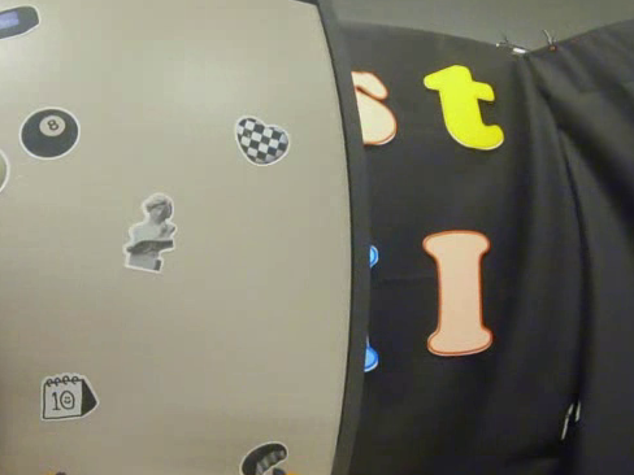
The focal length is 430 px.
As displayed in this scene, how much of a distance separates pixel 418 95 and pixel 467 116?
0.443 feet

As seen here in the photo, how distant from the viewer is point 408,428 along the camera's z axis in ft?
2.711

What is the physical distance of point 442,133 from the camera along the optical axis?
3.208 ft

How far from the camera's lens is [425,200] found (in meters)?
0.927

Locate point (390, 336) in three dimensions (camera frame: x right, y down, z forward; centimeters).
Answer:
(16.2, 22.4, 84.9)

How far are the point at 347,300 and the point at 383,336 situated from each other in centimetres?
55.0

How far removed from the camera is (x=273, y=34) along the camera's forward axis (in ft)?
1.080

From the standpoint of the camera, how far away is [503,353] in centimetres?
86.9

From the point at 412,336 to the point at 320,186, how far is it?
2.057ft

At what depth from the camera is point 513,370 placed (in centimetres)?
85.7

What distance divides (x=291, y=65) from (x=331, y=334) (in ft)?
0.833

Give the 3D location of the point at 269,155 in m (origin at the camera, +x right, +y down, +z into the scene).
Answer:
(-0.032, -0.071, 0.310)

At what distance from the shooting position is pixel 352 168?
1.150ft

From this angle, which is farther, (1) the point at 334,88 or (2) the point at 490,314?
(2) the point at 490,314

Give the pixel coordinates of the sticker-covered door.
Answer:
(139, 287)

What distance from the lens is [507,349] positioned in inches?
34.25

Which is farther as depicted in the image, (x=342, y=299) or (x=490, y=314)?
(x=490, y=314)
